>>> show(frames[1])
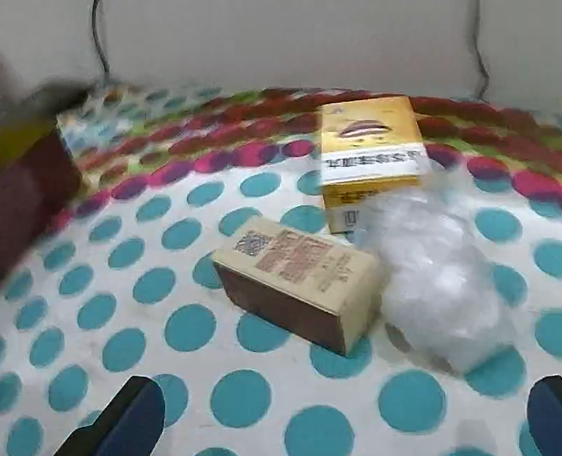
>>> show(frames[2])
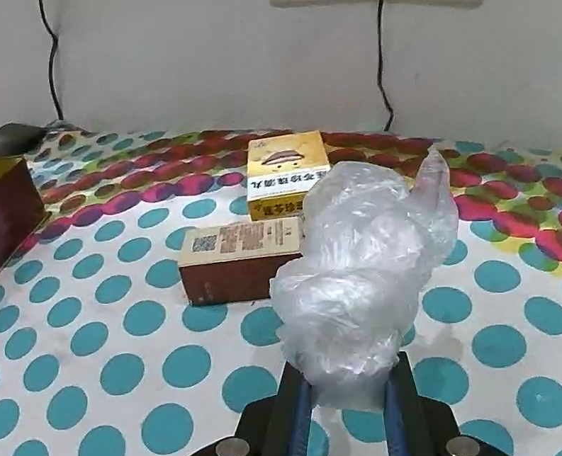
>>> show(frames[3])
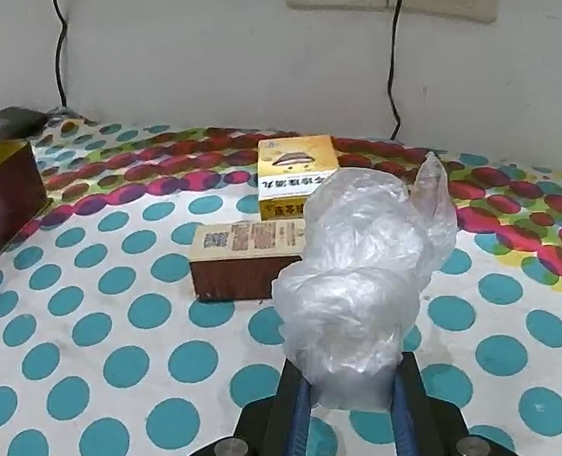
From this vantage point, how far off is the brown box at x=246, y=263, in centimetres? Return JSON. {"result_cm": 20.7}
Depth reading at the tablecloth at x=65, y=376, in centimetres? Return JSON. {"result_cm": 18.7}
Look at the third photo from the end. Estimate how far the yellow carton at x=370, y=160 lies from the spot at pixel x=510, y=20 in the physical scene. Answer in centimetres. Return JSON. {"result_cm": 16.0}
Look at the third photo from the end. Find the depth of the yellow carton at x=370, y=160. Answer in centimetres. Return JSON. {"result_cm": 19.9}
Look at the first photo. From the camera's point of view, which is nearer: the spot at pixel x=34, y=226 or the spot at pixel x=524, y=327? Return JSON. {"result": "spot at pixel x=524, y=327"}
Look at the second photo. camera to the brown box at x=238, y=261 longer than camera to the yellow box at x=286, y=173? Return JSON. {"result": false}
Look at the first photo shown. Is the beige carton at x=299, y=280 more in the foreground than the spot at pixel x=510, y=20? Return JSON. {"result": true}
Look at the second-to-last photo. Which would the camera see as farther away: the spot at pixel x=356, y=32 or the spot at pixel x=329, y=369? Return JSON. {"result": "spot at pixel x=356, y=32"}
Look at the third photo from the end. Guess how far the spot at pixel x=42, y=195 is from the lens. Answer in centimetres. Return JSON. {"result_cm": 27.2}
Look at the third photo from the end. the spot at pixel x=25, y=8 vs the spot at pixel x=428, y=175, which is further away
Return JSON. {"result": "spot at pixel x=25, y=8"}
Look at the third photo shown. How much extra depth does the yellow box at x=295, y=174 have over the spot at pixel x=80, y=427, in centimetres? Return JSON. {"result_cm": 10.1}
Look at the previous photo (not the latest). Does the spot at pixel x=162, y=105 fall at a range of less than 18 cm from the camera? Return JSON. {"result": false}
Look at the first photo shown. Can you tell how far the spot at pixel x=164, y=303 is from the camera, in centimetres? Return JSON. {"result_cm": 20.0}
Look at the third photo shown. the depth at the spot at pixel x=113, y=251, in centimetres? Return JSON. {"result_cm": 26.7}
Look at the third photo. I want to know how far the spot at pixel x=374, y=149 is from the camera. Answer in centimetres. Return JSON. {"result_cm": 35.4}
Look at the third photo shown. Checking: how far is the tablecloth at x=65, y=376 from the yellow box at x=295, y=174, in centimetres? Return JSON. {"result_cm": 17.3}
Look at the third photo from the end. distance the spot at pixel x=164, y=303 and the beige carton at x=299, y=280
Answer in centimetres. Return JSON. {"result_cm": 8.0}
